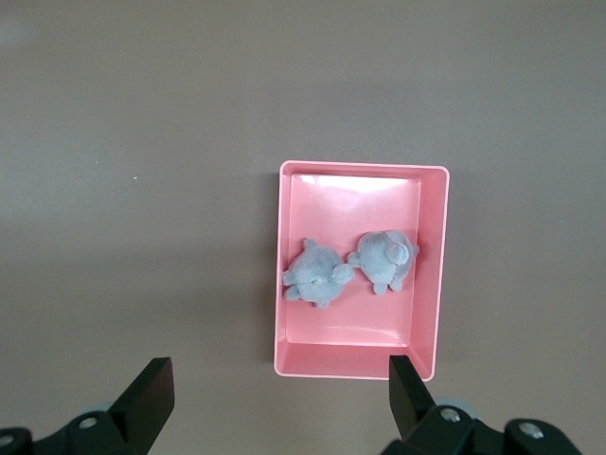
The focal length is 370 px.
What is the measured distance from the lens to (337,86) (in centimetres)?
59.9

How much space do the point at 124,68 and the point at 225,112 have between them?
183 mm

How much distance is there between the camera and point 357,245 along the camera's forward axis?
2.065ft

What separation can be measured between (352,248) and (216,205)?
0.245m

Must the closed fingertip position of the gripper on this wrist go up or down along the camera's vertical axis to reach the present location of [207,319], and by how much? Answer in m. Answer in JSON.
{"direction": "down", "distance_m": 0.101}

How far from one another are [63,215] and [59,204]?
21 millimetres

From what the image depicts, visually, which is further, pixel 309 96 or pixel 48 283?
pixel 48 283

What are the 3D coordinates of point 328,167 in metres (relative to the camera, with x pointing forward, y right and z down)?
(0.567, 0.035, -0.095)

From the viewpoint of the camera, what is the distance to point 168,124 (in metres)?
0.612

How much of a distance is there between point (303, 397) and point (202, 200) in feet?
1.294

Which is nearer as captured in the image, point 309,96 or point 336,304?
point 309,96

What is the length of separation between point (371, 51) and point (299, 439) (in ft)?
2.258

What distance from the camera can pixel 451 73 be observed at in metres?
0.593

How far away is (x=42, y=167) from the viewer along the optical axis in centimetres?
62.4

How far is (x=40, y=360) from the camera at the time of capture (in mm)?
662

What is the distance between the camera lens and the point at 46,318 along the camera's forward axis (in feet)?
2.143

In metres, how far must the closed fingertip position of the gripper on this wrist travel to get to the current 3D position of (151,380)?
0.056

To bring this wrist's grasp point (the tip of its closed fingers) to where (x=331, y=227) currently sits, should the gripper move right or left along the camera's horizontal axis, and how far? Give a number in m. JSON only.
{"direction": "right", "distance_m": 0.056}

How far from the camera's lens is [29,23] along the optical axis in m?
0.598

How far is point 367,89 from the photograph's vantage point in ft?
1.964

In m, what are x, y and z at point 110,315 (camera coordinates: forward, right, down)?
(0.650, -0.348, 0.154)

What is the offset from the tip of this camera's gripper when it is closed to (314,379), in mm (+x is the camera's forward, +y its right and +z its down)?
(492, 28, 210)

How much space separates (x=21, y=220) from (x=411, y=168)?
663mm

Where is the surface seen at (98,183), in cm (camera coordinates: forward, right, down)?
(62.5, -35.5, -7.8)
